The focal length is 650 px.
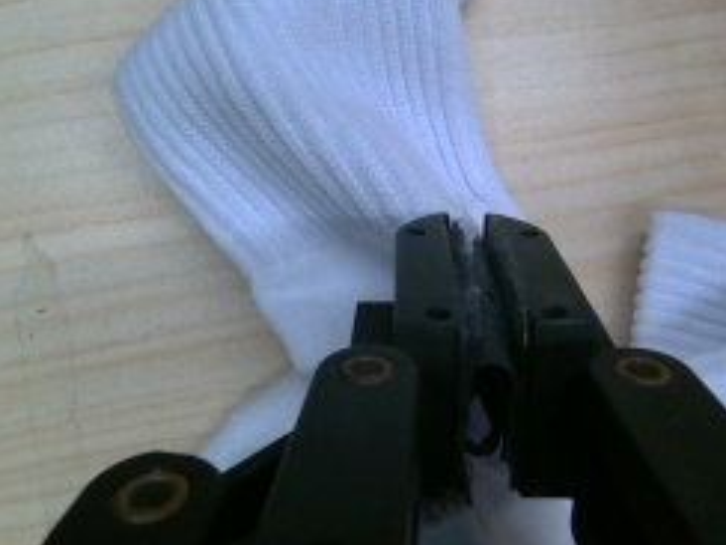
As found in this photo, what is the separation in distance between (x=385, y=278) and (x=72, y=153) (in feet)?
0.246

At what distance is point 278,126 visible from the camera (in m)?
0.097

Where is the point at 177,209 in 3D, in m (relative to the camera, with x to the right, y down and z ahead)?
(-0.038, -0.013, 0.135)

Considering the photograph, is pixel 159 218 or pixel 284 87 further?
pixel 159 218

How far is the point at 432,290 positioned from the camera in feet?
0.277

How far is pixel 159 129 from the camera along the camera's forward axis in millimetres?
103

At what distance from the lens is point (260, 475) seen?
0.070 m

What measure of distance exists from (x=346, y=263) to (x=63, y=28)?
0.086 meters

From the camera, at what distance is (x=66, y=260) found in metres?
0.134

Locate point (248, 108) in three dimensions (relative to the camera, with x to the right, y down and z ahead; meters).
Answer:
(-0.017, -0.025, 0.097)

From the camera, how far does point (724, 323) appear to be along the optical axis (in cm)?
10.5

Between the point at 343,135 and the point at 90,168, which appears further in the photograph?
the point at 90,168

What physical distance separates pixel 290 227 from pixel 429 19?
43 mm

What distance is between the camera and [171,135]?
0.103 metres

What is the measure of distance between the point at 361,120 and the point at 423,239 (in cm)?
2.1

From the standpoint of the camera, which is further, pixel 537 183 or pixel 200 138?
pixel 537 183

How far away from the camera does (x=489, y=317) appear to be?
9.1 centimetres
